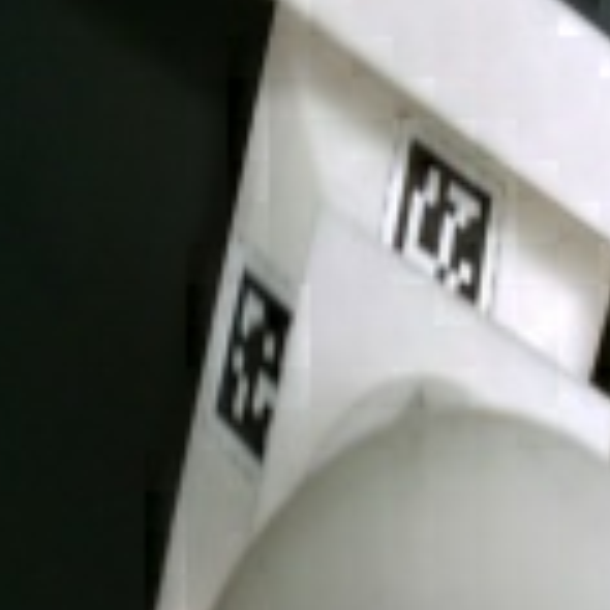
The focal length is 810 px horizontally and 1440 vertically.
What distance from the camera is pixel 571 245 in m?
0.179

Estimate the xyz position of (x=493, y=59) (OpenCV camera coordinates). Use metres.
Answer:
(0.037, -0.027, 0.160)

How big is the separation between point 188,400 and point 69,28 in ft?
0.175

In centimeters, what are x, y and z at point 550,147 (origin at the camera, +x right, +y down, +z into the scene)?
(4.9, -1.8, 16.1)

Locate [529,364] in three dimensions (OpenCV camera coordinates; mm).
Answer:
(37, 5, 133)

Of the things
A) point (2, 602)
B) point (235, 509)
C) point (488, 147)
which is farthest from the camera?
point (2, 602)

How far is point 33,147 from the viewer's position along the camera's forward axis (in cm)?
19.4

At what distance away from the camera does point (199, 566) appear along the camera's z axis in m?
0.188

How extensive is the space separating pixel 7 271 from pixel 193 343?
4.2 cm

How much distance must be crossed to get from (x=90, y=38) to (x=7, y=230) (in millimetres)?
31

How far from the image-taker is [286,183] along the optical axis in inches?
7.01

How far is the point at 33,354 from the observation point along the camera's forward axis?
199 millimetres

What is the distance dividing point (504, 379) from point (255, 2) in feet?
0.280

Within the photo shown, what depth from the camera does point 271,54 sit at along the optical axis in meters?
0.183

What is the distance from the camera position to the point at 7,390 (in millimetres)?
199

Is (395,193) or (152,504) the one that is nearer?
(395,193)

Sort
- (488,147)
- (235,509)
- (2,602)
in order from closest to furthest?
(488,147), (235,509), (2,602)

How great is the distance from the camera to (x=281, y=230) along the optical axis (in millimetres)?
178

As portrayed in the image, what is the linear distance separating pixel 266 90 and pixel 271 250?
0.020 m

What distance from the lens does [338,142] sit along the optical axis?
6.91 inches

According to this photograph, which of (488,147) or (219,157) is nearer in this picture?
(488,147)

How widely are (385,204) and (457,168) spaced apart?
0.017 meters

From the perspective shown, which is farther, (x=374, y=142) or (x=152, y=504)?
(x=152, y=504)
